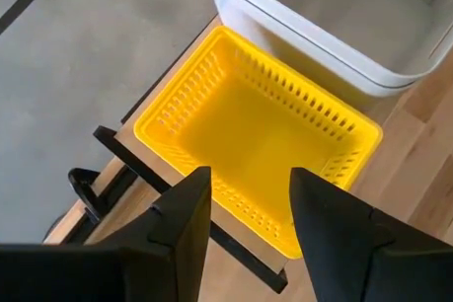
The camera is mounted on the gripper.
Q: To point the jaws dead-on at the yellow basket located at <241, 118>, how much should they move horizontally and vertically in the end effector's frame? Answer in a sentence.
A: Shift 0.2 cm right and 4.1 cm down.
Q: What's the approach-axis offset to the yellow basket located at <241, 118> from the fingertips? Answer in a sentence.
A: It's 19.2 cm.
